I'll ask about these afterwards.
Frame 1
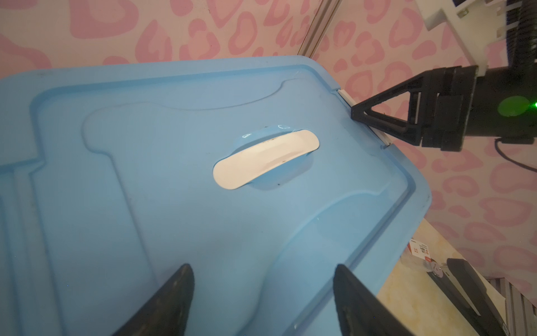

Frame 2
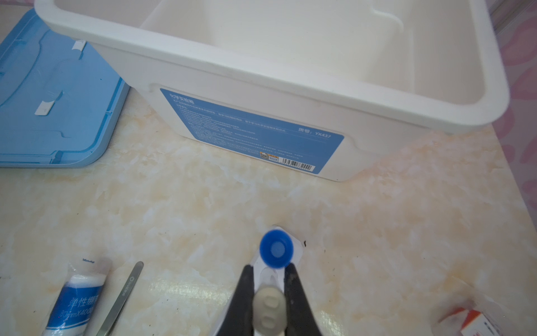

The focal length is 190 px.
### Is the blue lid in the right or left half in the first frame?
left

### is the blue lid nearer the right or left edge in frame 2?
left

